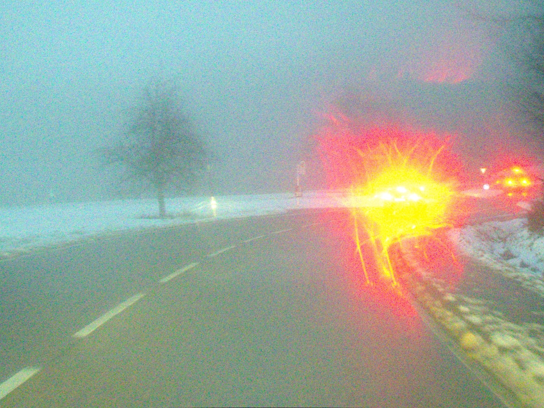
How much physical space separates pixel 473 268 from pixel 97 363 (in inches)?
469

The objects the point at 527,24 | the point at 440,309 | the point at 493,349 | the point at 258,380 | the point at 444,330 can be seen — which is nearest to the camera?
the point at 258,380

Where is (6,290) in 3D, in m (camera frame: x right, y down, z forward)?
(-3.45, 1.11, 15.11)

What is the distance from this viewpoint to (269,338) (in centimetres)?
1123

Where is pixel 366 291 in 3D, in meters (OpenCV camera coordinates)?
(1.37, 1.26, 16.88)

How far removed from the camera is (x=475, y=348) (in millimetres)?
10986

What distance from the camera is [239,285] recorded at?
16.9 m

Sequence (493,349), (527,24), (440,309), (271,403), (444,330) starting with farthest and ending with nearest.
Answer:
(527,24)
(440,309)
(444,330)
(493,349)
(271,403)

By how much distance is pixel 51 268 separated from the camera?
747 inches

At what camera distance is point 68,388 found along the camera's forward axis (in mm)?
8396

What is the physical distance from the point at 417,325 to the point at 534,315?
4.48 feet

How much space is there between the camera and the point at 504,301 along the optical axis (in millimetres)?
14423

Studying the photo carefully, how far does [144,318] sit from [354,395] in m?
4.89

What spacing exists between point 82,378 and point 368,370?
233cm

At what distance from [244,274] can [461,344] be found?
7.91 m

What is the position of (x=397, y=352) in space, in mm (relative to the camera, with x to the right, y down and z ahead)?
(1144, 1341, 10602)

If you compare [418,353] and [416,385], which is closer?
[416,385]

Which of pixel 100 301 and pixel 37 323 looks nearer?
pixel 37 323

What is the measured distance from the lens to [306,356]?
33.9ft

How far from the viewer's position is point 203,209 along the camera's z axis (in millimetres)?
48227

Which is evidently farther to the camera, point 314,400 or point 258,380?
point 258,380

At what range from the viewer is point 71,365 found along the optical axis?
9421mm

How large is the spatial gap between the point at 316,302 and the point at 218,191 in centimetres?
3342
